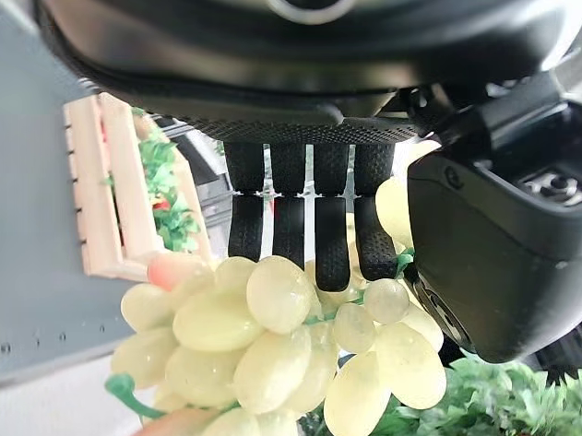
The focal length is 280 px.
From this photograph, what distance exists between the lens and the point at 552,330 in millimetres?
61

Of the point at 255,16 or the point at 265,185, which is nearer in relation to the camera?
the point at 255,16

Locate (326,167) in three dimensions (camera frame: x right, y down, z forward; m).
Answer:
(0.015, -0.021, 0.117)

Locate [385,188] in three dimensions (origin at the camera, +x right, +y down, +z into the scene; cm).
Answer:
(3.8, -1.2, 11.0)

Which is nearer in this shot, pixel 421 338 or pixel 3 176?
pixel 421 338

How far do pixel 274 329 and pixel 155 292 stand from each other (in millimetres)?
53

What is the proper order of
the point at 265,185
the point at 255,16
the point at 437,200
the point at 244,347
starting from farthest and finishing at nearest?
1. the point at 265,185
2. the point at 244,347
3. the point at 437,200
4. the point at 255,16

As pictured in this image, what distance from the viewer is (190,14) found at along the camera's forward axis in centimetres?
4.5

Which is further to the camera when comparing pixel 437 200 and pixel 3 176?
pixel 3 176

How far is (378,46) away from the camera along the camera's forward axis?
4.5 cm

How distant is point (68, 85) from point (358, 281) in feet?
2.80

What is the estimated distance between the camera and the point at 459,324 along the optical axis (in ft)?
0.27

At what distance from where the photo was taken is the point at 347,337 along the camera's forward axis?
3.89 inches

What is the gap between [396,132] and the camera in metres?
0.07

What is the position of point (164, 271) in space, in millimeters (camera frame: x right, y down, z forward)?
(-51, 22, 117)

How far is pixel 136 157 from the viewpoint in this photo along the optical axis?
1.887 ft

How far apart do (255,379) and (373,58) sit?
0.09 m

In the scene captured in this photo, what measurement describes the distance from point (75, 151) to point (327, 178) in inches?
25.70

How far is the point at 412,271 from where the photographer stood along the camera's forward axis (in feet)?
0.33

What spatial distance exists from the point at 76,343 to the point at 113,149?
35.7 cm

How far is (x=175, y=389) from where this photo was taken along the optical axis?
0.09m

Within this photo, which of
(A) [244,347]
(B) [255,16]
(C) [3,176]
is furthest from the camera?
(C) [3,176]

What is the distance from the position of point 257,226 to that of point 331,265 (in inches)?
1.61
